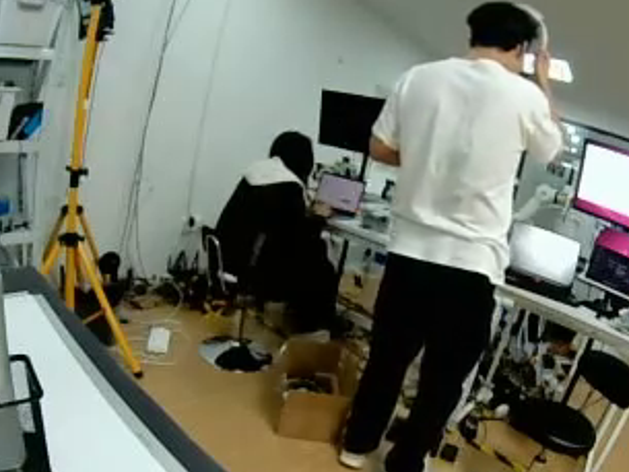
Kindly provide the distance between pixel <110, 93> and pixel <83, 390>. Answer in cm. Roughly is fine. Use a full sentence.
=> The 3D distance between pixel <110, 93> and pixel <83, 390> comes to 243 centimeters.
Kindly provide the distance between pixel <357, 248> and pixel <376, 236>. Answer in cm. Roughly is fine. Use a full sentence.
=> The estimated distance from pixel <376, 236> to pixel <357, 248> is 216 centimeters.
What distance separates pixel <95, 266> from pixel <137, 277> (cm)? Roughly is fine. Use a full sentence.
=> From pixel <95, 266> to pixel <137, 277> it is 83 centimeters.
Are the camera and pixel <137, 277> more than 100 centimeters apart?
=> Yes.
Which lies at a shorter distance from the camera: pixel <376, 236> or pixel <110, 93>? Use a full sentence.
=> Of pixel <376, 236> and pixel <110, 93>, the one in front from the camera's view is pixel <376, 236>.
Find the distance between pixel <83, 390> and the camera. Answer in cm. Roughly is fine. Use a full sentence.
=> Pixel <83, 390> appears at a camera distance of 44 centimeters.
What's the depth to pixel <213, 310> (cm)? Roughly is fine. Use a full sentence.
=> Pixel <213, 310> sits 256 centimeters from the camera.
Work out how far pixel <357, 248> is from the camera's viewpoint. Answer in cm. Roughly is fine. Use a full sentence.
=> Judging by eye, pixel <357, 248> is 418 centimeters from the camera.
